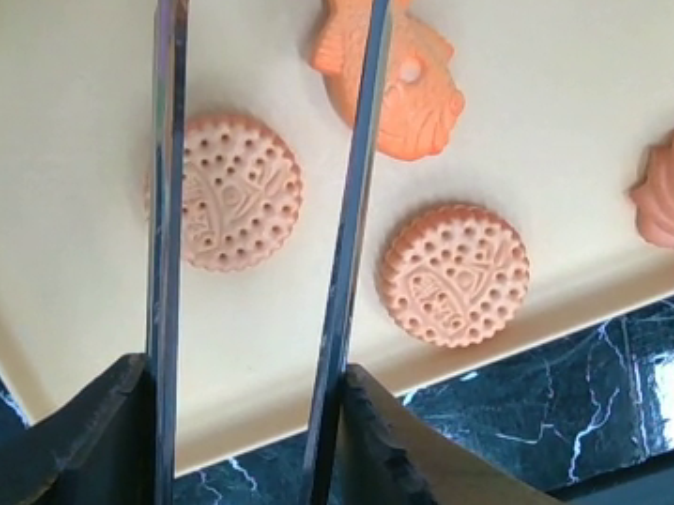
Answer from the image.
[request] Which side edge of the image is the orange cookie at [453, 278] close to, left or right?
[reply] right
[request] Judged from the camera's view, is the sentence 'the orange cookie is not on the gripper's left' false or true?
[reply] true
